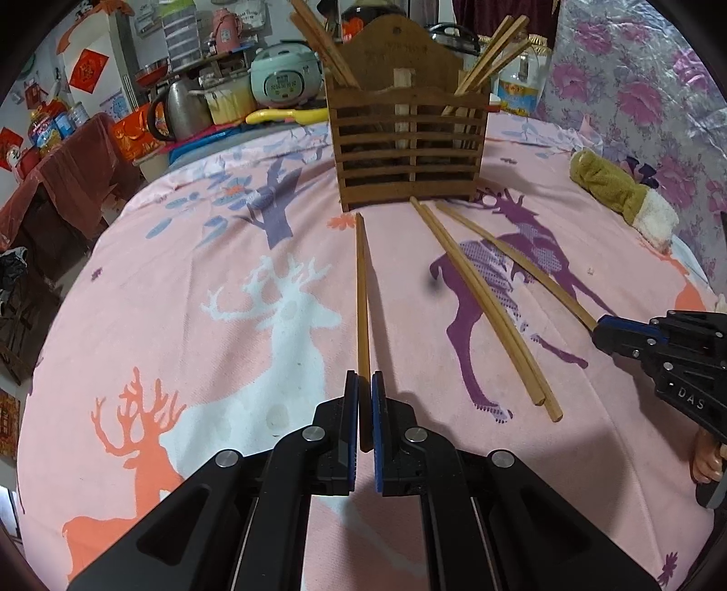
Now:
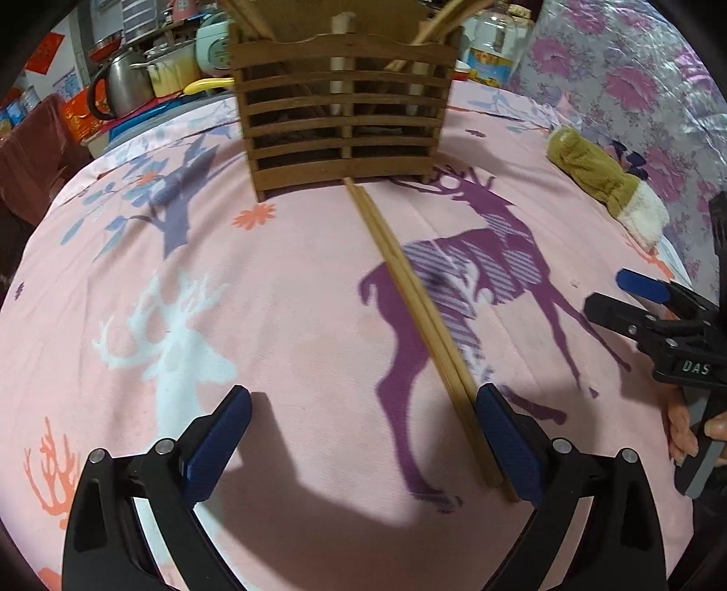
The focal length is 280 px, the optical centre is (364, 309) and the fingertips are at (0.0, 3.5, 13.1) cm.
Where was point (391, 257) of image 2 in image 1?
[452, 250]
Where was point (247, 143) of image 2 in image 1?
[339, 166]
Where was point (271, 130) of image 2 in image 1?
[357, 156]
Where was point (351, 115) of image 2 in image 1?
[415, 148]
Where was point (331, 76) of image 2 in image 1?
[400, 118]
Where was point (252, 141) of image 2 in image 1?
[342, 164]
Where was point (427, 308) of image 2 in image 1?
[481, 283]
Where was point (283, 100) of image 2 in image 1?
[365, 135]
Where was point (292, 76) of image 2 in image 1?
[371, 117]
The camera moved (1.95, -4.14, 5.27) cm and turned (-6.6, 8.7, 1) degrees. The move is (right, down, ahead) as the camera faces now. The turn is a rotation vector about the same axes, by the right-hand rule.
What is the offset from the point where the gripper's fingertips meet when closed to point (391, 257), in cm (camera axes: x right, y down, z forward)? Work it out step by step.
Same point in image 1: (452, 250)
Lens distortion: too large to triangulate
Estimated depth ~ 15.5 cm
Right of the camera = (x - centre x) * depth / focal length = (391 - 364) * 15.5 / 280 = 1.5 cm
Down from the camera = (y - centre y) * depth / focal length = (257 - 309) * 15.5 / 280 = -2.9 cm
Offset = (right, down, depth) - fingertips = (1.5, -2.9, 15.5) - (0.0, 3.5, 13.1) = (1.5, -6.4, 2.4) cm
Between the fingers? no
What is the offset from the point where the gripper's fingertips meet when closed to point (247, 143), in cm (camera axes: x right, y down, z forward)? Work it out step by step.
Same point in image 1: (339, 166)
Lens distortion: too large to triangulate
Estimated depth ~ 14.7 cm
Right of the camera ~ -7.6 cm
Down from the camera ~ -10.7 cm
Offset = (right, down, depth) - fingertips = (-7.6, -10.7, 14.7) - (0.0, 3.5, 13.1) = (-7.6, -14.2, 1.6) cm
Between the fingers? no
